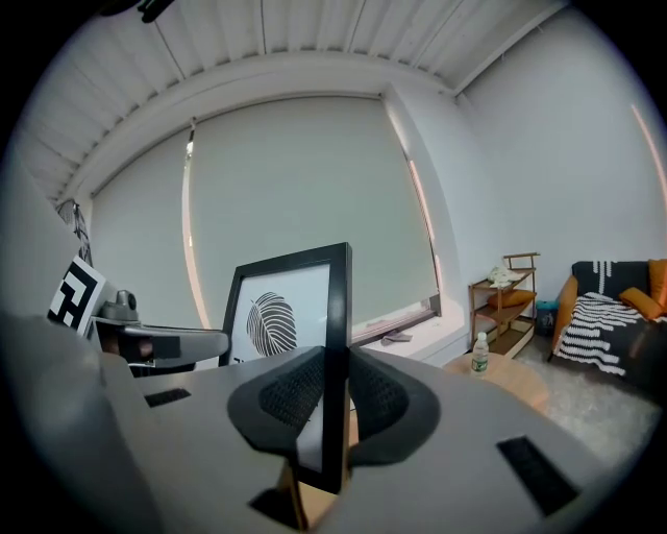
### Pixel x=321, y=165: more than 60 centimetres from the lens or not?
yes

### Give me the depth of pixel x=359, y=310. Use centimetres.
117.7 centimetres

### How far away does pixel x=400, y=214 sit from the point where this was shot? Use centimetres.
124.8 centimetres

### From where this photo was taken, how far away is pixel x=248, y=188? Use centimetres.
102.4 centimetres

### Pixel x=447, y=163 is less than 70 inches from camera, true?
yes

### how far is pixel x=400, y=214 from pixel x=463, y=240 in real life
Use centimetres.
57.4 centimetres

